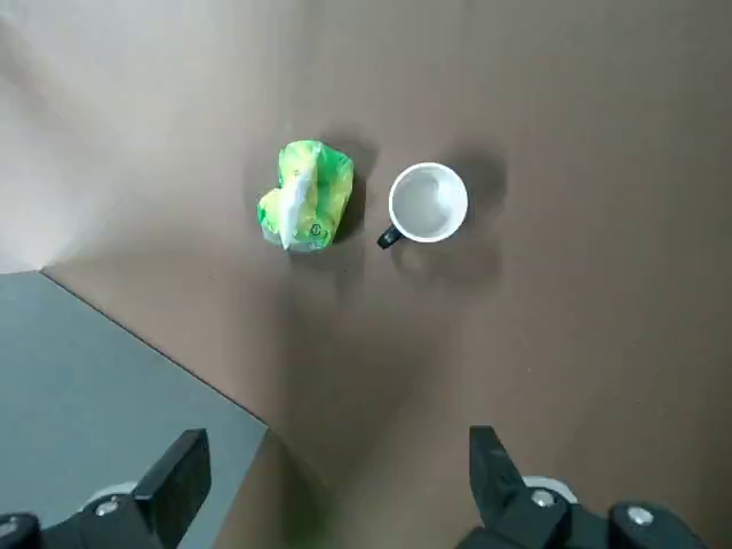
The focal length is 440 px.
**Question:** Is the point at <574, 62> less than 20 cm out from the lens? Reply YES or NO.
**Answer:** NO

**Question:** the camera and the point at <345, 92> less than 26 cm apart? Reply YES or NO.
**Answer:** NO

**Question:** How far does the point at <370, 102> lie from the point of view of this shot?
**Answer:** 60.2 cm

**Question:** which one is more distant the point at <120, 459> or the point at <160, 349>
**Answer:** the point at <160, 349>

**Question:** is the camera less than 100 cm away from the point at <7, 240>
Reply YES or NO.
**Answer:** YES

